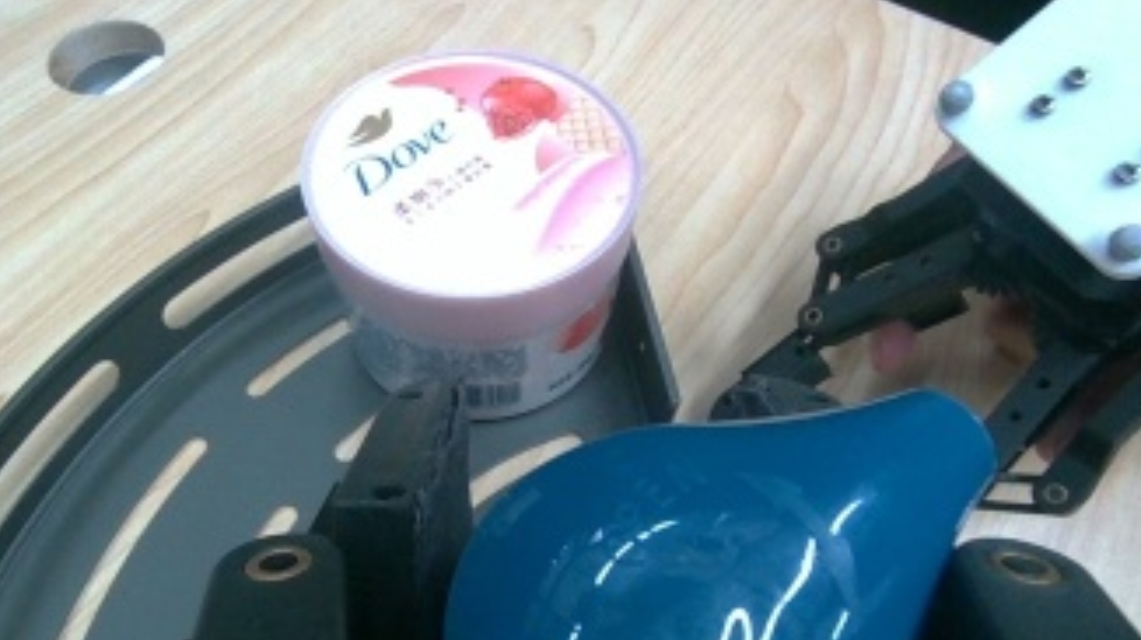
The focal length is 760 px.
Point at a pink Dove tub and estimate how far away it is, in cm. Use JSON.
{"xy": [470, 159], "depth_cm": 21.5}
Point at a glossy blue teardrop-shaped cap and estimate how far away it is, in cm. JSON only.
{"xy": [698, 575], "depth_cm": 7.2}
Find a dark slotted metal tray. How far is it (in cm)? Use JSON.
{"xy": [162, 449], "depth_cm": 24.8}
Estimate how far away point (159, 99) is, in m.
0.324
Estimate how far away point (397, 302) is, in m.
0.200
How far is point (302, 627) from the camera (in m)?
0.065
